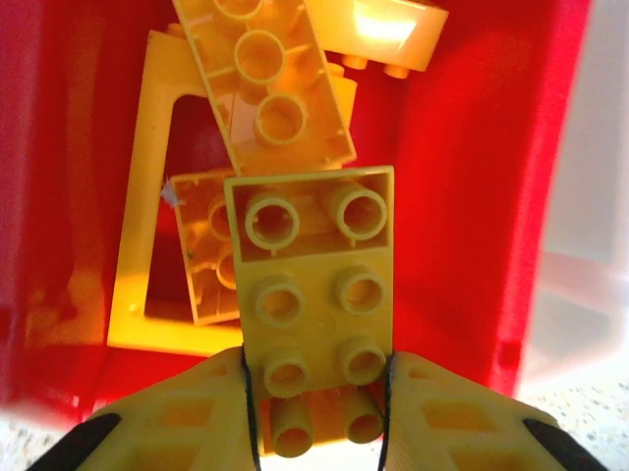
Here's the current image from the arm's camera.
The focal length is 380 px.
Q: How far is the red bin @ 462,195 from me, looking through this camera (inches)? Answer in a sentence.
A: Measured from the camera, the red bin @ 462,195 is 4.4 in away.
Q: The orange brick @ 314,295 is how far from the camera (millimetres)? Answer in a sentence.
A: The orange brick @ 314,295 has a depth from the camera of 79 mm.
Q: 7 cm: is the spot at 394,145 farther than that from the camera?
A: yes
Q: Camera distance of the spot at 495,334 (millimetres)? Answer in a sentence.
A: The estimated depth of the spot at 495,334 from the camera is 94 mm.
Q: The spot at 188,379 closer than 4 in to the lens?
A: yes
